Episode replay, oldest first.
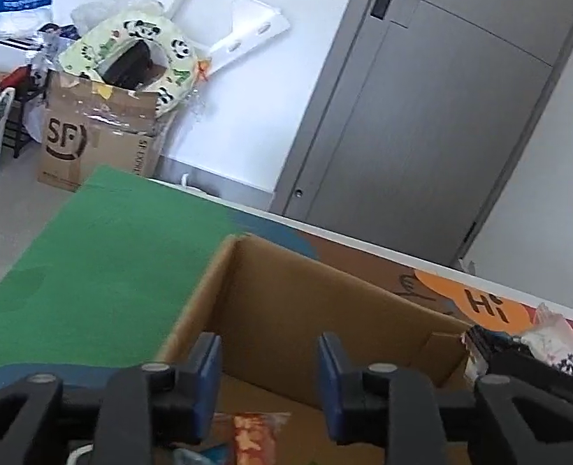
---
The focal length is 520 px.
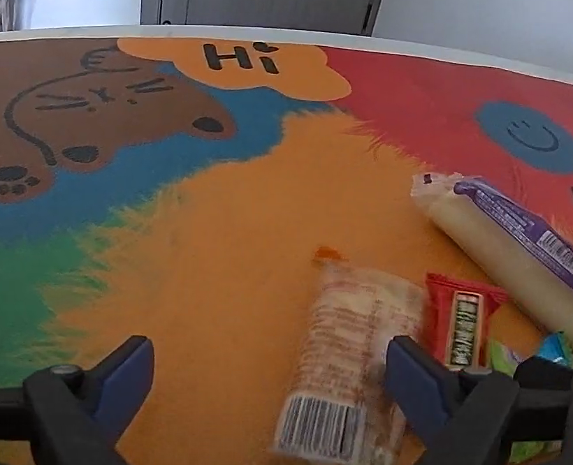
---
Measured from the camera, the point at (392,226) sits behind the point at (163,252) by 37 millimeters.
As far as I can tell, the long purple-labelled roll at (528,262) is 208 millimeters from the camera.
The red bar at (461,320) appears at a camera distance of 189 millimeters.
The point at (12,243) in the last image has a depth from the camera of 202 millimeters.
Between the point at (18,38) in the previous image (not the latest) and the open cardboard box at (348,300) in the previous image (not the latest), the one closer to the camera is the open cardboard box at (348,300) in the previous image (not the latest).
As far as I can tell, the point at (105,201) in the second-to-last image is 449 millimeters from the camera.
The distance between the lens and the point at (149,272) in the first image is 389 millimeters.
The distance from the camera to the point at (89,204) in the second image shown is 227 millimeters.
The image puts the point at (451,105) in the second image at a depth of 360 millimeters.
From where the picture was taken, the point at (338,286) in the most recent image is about 188 millimeters away.
